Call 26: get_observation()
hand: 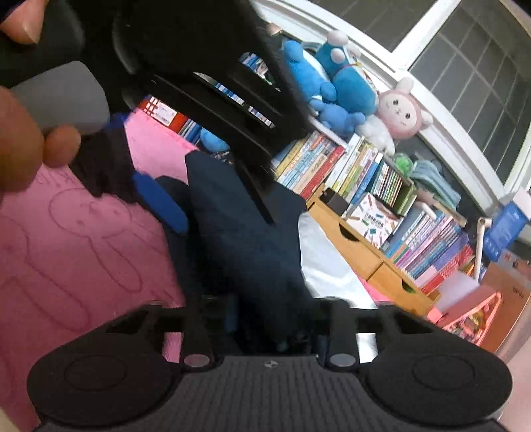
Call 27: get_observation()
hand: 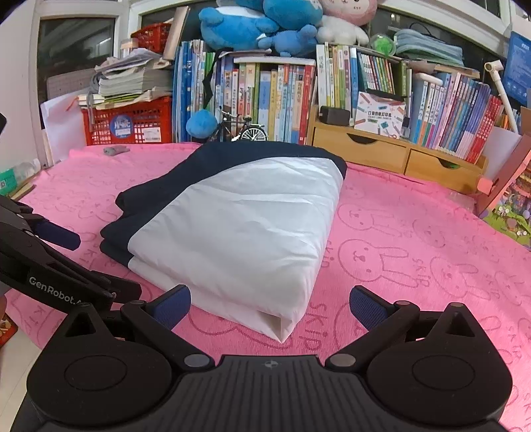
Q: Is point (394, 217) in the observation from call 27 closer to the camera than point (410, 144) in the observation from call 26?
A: yes
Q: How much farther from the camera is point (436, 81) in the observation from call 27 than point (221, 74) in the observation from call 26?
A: 33.2cm
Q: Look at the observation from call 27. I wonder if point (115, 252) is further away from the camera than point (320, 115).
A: no
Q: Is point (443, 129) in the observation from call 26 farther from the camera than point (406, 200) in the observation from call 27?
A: yes
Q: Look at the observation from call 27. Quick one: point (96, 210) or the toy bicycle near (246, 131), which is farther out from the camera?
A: the toy bicycle near (246, 131)
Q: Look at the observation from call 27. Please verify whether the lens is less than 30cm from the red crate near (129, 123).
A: no
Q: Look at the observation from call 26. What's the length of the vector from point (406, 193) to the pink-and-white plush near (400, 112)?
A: approx. 24.0cm
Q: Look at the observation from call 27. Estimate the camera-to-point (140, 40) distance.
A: approx. 46.9cm
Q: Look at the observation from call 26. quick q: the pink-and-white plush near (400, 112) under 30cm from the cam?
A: no
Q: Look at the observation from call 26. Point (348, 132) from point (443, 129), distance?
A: approx. 40.1cm
